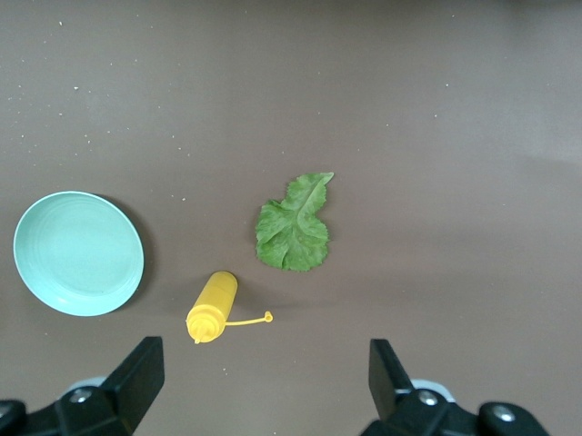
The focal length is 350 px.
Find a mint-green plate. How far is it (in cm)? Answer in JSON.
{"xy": [77, 245], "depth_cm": 55.3}
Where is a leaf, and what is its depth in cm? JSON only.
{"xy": [292, 235], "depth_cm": 54.6}
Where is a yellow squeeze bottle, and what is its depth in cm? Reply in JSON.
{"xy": [206, 318], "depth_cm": 42.1}
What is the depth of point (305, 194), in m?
0.534
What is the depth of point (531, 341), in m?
0.587
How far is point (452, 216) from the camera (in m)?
0.548
